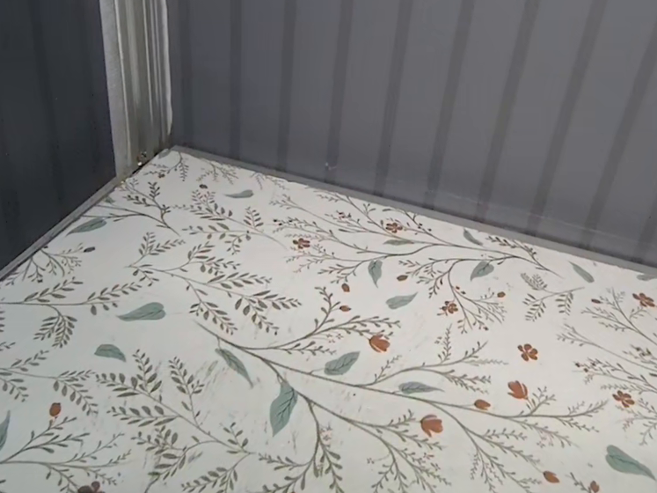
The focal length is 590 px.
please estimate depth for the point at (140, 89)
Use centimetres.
approximately 64.8 centimetres
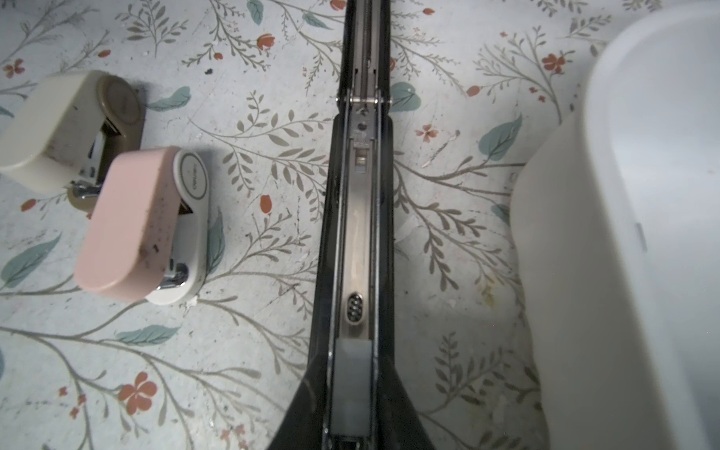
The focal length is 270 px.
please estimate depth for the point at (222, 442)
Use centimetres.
approximately 10.9 centimetres
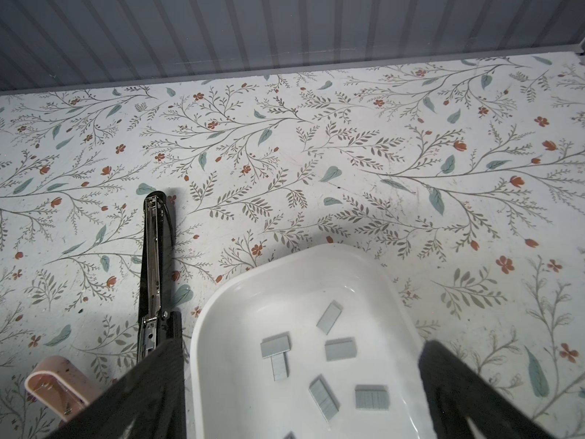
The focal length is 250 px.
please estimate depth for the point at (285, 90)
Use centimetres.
approximately 40.5 centimetres
